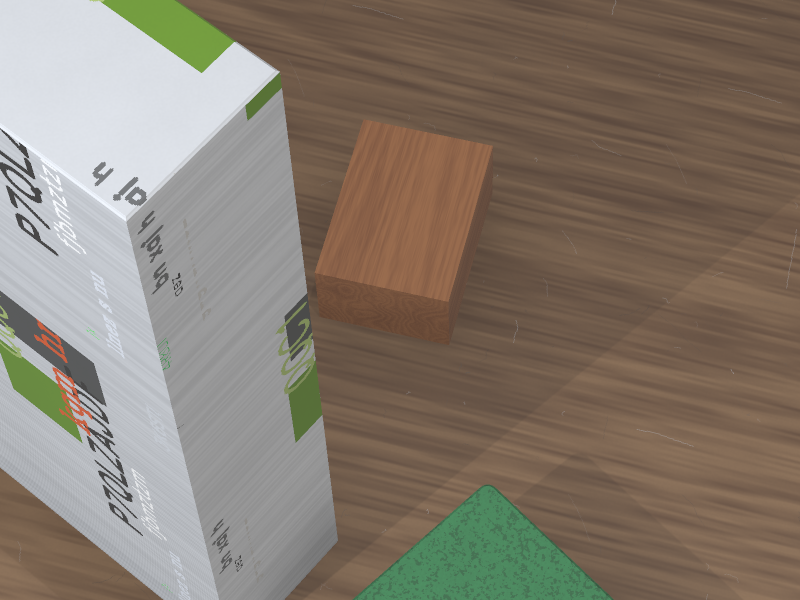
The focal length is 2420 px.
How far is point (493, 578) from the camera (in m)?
0.810
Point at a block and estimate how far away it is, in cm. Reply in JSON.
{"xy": [405, 231], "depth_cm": 87.9}
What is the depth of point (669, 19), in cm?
96.1
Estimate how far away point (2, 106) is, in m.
0.595
